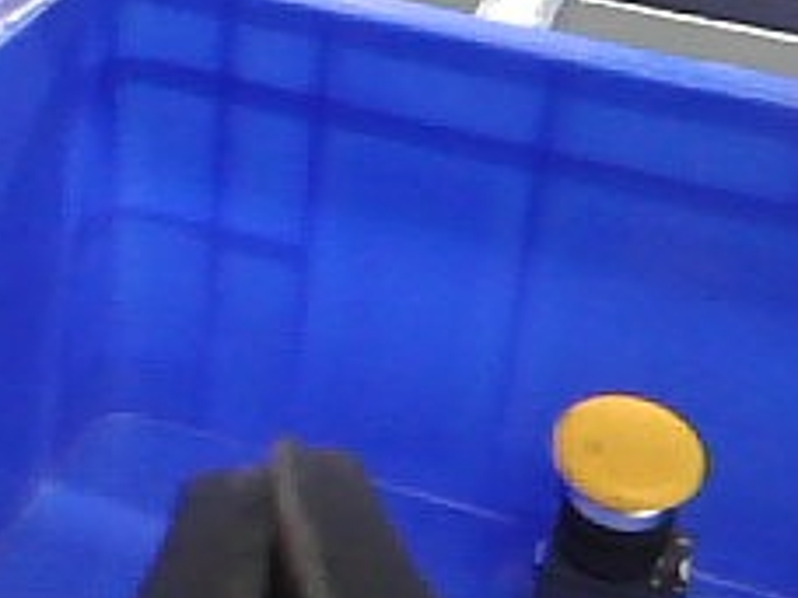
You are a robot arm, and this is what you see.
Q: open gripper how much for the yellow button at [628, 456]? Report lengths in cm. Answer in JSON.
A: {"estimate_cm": 3.7}
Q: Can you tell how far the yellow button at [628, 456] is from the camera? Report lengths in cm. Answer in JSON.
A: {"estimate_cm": 42.2}
